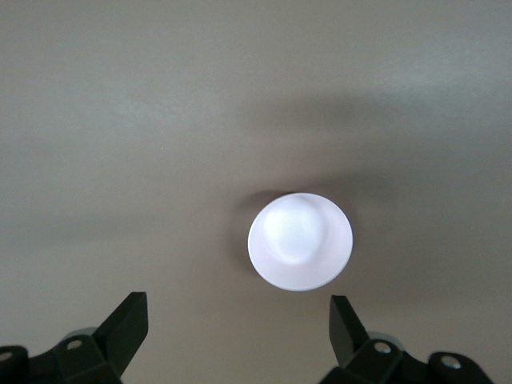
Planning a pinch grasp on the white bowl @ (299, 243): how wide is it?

My estimate is 0.120 m.

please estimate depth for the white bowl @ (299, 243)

Around 0.398 m.

